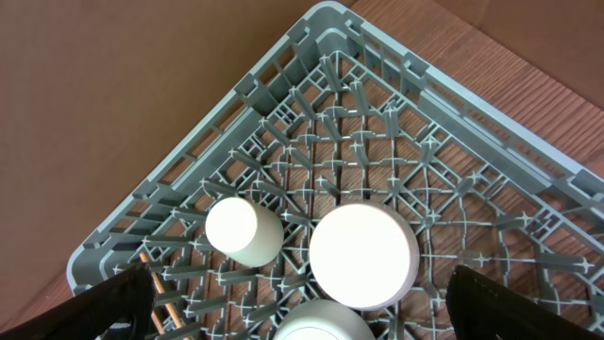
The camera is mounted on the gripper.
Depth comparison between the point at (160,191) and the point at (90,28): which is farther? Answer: It would be the point at (160,191).
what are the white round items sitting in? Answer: They're sitting in a grey plastic rack with rows of pegs.
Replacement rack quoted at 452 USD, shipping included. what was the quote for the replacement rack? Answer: The replacement rack was quoted at 452 USD.
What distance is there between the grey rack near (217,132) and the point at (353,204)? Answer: Roughly 21.0 cm.
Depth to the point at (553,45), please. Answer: 32.6 cm from the camera.
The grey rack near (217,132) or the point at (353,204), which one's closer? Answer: the point at (353,204)
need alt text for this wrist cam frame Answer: A grey peg rack holding a few white round items on a brown wood-look surface, with dark gripper fingers at the bottom edge.
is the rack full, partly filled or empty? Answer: partly filled
